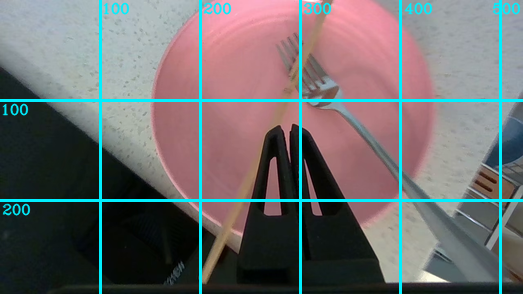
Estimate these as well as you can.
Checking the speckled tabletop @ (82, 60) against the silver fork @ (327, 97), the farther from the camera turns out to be the speckled tabletop.
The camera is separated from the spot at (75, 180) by 21 centimeters.
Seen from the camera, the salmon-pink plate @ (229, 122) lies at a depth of 21 centimeters.
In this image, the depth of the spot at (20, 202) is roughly 21 centimeters.
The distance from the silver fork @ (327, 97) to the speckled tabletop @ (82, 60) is 21 centimeters.
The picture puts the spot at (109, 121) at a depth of 22 centimeters.
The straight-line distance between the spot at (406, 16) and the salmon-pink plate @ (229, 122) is 17 centimeters.
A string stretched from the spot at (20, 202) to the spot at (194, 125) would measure 15 centimeters.
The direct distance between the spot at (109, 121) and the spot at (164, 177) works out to 7 centimeters.
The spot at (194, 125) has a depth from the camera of 20 centimeters.
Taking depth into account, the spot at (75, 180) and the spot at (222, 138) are 12 centimeters apart.
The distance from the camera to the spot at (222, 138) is 20 centimeters.
